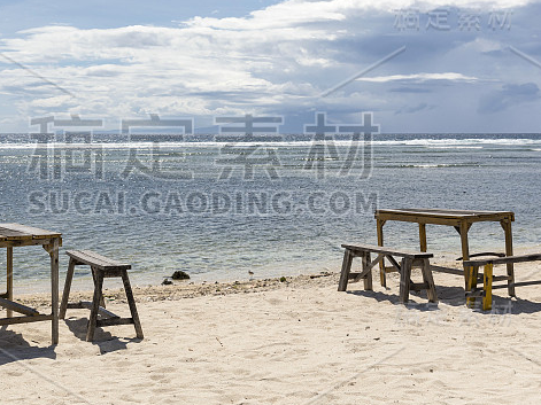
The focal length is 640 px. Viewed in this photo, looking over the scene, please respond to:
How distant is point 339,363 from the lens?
659 cm

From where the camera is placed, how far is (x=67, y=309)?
26.5ft

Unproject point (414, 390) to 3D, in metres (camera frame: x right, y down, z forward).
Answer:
(1.23, 1.63, 5.84)

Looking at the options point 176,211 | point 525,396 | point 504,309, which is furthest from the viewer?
point 176,211

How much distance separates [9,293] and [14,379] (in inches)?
102

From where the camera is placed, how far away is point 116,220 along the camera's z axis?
67.5 ft

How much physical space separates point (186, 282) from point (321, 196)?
63.8 feet

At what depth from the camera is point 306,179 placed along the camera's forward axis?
4283 centimetres

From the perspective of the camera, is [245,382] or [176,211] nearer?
[245,382]

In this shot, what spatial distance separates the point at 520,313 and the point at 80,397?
5845 mm

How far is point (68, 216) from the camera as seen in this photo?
21.8 meters

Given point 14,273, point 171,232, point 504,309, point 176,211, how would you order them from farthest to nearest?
point 176,211
point 171,232
point 14,273
point 504,309

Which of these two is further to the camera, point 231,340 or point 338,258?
point 338,258

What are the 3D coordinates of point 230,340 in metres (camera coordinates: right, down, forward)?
(-0.47, 1.58, 7.46)

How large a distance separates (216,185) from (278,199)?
8.56m

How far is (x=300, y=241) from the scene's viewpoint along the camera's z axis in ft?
56.6

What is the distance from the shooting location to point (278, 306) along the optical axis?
9.12 meters

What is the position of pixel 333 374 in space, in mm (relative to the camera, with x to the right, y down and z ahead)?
(581, 1623, 6255)

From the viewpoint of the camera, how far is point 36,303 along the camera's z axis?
9.73 meters

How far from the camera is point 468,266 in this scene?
897cm

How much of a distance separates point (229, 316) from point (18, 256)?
7830mm

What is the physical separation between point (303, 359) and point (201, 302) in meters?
3.19

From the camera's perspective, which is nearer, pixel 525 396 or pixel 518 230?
pixel 525 396
